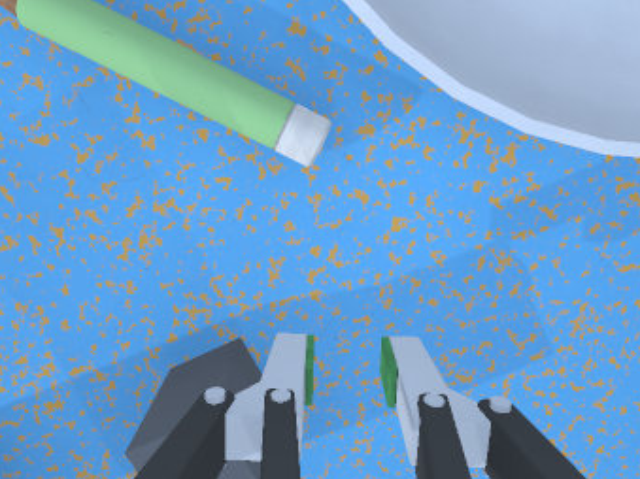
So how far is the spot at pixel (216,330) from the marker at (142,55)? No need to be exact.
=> 10 cm.
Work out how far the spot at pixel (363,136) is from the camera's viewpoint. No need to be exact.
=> 17 cm.
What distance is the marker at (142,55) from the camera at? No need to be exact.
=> 14 cm.
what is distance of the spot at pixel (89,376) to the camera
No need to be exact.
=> 19 cm.
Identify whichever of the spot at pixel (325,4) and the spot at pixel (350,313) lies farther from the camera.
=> The spot at pixel (350,313).
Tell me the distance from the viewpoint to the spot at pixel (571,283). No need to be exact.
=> 18 cm.
